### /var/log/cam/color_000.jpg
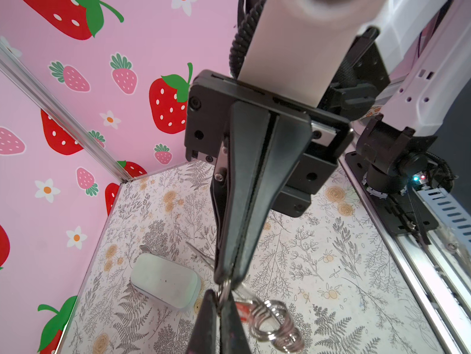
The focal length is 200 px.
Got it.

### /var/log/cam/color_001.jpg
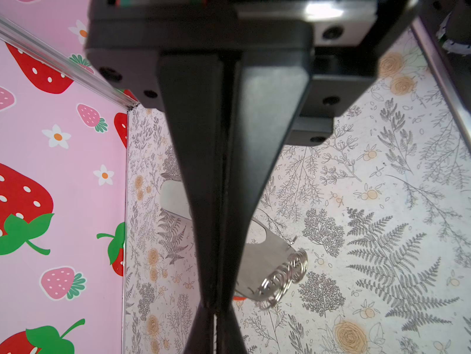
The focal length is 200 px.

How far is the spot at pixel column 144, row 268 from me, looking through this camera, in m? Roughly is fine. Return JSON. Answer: {"estimate_m": 0.49}
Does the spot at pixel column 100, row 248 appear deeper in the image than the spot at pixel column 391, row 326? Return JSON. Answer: {"estimate": true}
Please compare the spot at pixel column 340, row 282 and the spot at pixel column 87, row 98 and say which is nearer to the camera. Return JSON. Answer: {"estimate": "spot at pixel column 340, row 282"}
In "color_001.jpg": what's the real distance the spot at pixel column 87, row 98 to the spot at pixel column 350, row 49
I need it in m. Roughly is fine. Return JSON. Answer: {"estimate_m": 0.75}
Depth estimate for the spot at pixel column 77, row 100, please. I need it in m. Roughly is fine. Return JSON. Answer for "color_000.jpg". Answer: {"estimate_m": 0.56}
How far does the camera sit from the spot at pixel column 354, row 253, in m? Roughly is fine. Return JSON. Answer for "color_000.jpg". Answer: {"estimate_m": 0.37}
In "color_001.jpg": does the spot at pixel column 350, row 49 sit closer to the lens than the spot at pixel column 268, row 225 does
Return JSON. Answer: {"estimate": true}
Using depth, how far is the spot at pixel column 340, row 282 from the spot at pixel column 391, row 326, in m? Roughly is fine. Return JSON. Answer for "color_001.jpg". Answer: {"estimate_m": 0.07}
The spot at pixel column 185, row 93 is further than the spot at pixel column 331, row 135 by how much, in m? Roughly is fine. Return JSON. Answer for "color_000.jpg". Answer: {"estimate_m": 0.45}
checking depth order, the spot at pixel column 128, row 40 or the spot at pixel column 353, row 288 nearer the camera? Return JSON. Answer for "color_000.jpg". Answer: {"estimate": "spot at pixel column 353, row 288"}
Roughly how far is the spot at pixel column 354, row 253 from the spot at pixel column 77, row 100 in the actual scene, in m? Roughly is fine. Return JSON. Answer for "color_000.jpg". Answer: {"estimate_m": 0.79}
